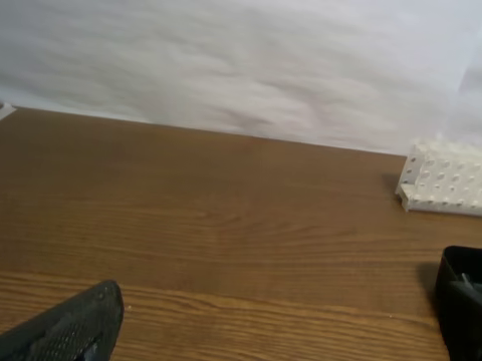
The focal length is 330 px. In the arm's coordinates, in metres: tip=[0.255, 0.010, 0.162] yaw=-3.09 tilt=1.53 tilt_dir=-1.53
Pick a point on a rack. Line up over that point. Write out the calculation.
Rack: at (470, 179)
Going straight down, the gripper lands: below the image
Gap right in the image ≈ 0.263 m
Gap up in the image ≈ 0.345 m
Image right, in the arm's axes = (cos(yaw), sin(yaw)) = (cos(-3.09), sin(-3.09)) = (-0.999, -0.052)
Image up, in the arm's axes = (-sin(yaw), cos(yaw)) = (0.052, -0.999)
Move = gap right * image right + gap up * image up = 0.263 * (-0.999, -0.052) + 0.345 * (0.052, -0.999) = (-0.245, -0.358) m
Target = tip + move = (0.255, 0.010) + (-0.245, -0.358) = (0.010, -0.348) m
Distance to move = sqrt((-0.245)^2 + (-0.358)^2) = 0.434 m
Already lined up (within 0.02 m)? 0.434 >= 0.02, so no
